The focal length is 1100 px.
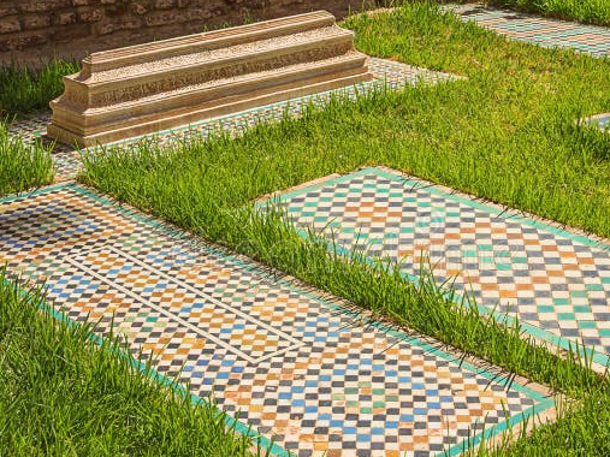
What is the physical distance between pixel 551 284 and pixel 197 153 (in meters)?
2.14

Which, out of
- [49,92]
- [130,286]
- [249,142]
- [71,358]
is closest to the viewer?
[71,358]

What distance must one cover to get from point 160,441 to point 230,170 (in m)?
2.40

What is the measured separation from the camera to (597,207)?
465 cm

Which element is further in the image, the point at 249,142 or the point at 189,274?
the point at 249,142

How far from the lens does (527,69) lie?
7.32 meters

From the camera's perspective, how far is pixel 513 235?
446 centimetres

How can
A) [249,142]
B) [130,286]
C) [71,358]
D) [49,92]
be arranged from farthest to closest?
1. [49,92]
2. [249,142]
3. [130,286]
4. [71,358]

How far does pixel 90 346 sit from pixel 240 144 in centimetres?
233

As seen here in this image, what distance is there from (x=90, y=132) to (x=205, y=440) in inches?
128

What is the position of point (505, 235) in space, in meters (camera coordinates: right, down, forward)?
(0.82, 0.03, 4.47)

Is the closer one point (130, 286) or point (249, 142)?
point (130, 286)

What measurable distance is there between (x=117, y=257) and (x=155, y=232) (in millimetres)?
297

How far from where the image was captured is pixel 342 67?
278 inches

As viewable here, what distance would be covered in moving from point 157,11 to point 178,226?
388cm

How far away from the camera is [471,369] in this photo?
346 cm

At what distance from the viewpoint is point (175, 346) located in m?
3.68

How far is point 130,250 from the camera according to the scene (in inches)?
177

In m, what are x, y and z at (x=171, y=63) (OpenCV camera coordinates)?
(-0.75, -0.93, 6.26)

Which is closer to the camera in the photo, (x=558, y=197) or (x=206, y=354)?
(x=206, y=354)

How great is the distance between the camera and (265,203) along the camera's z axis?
4.89 metres

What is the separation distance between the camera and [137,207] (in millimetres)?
4985

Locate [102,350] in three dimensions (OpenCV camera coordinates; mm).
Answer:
(-616, 373, 3381)
